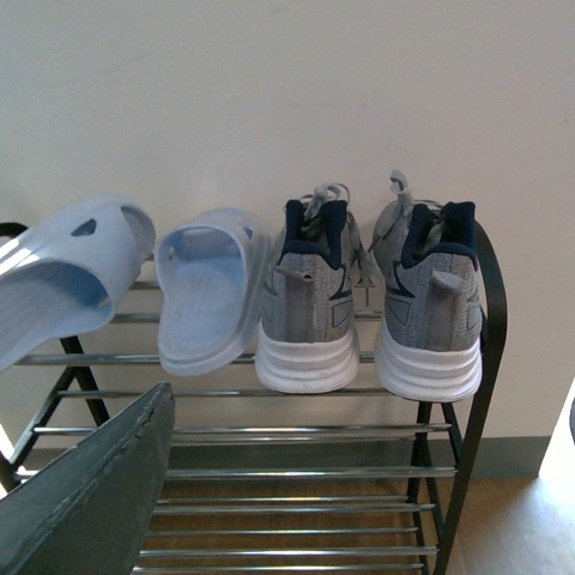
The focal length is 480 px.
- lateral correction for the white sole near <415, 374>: right
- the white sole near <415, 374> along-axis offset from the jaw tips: 18 centimeters
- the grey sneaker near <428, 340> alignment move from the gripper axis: right by 5 centimeters; down by 12 centimeters
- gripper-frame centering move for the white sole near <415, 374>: right by 5 centimeters; down by 14 centimeters
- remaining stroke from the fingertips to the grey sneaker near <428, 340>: 18 centimeters
